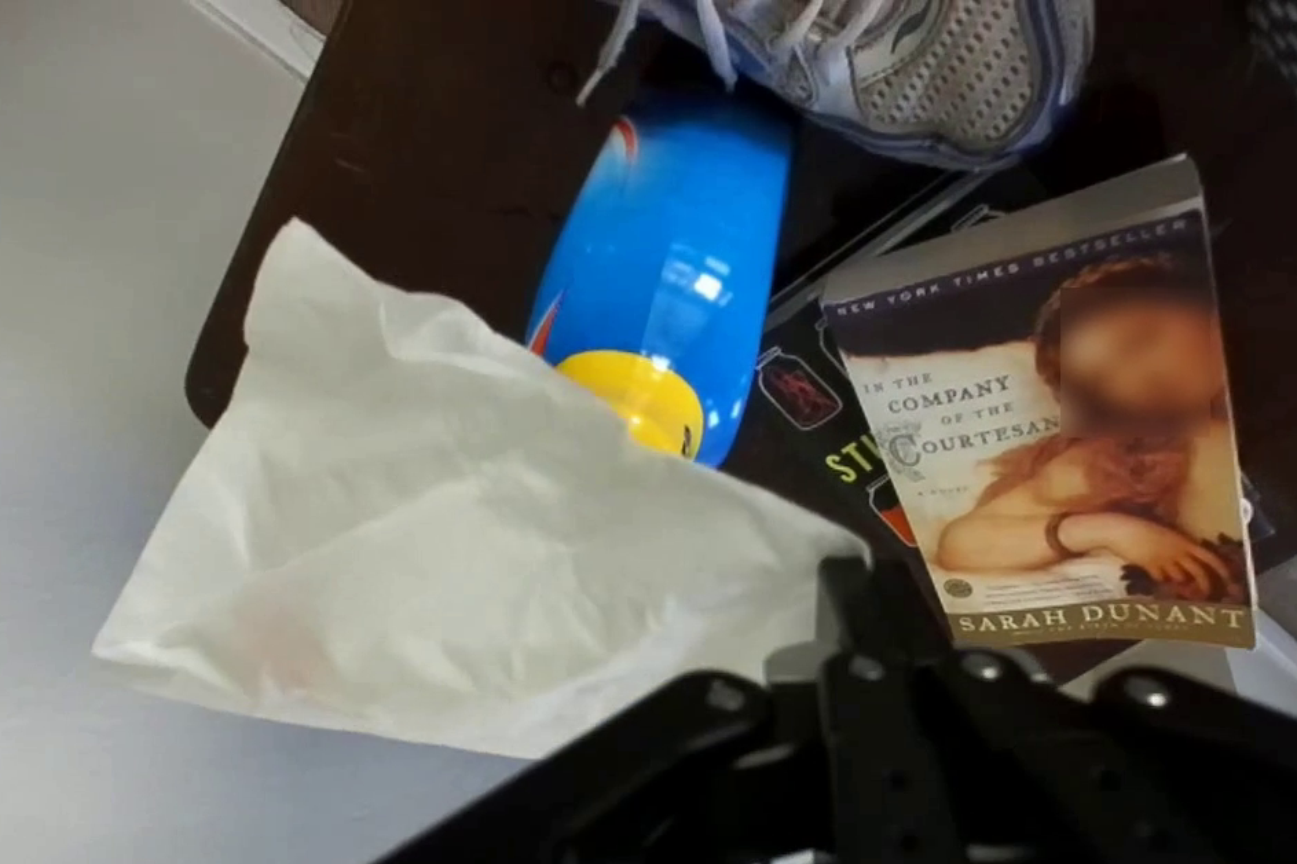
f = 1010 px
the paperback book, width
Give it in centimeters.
13.1 cm
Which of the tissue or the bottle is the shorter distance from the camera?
The tissue
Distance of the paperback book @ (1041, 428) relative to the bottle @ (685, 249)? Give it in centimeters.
17.0 cm
